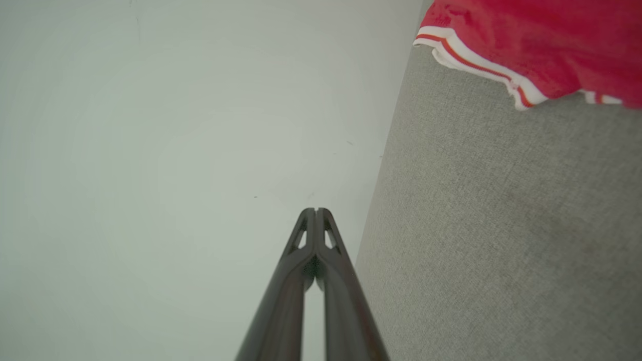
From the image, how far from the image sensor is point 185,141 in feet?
1.21

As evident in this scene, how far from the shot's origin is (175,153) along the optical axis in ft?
1.22

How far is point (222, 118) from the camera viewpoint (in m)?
0.36

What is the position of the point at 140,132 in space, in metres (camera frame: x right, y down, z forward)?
(-0.265, -0.070, 0.363)

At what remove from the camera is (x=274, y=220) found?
418 millimetres

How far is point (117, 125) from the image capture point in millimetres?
358

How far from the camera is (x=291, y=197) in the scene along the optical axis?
40.7cm

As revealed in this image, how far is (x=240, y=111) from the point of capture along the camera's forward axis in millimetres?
364

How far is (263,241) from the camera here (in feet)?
1.41

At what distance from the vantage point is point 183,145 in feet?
1.21

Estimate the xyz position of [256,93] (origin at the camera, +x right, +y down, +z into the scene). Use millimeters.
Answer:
(-93, -125, 363)

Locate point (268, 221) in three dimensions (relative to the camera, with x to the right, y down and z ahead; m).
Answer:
(-0.087, 0.069, 0.418)
